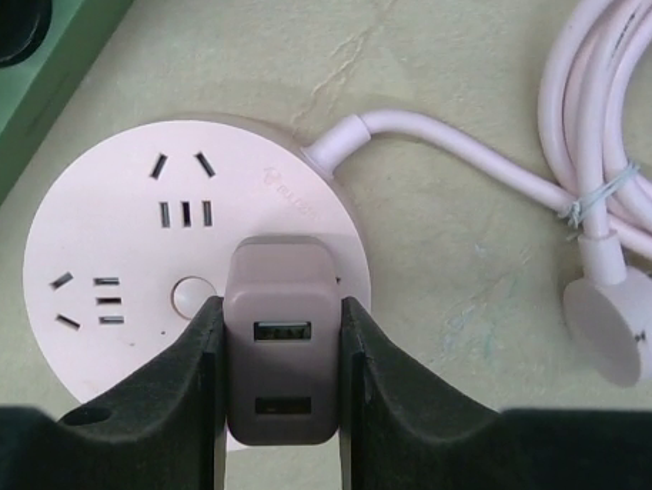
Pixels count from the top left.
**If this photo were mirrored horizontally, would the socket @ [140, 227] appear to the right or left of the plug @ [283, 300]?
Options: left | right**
right

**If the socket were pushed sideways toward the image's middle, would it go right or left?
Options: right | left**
right

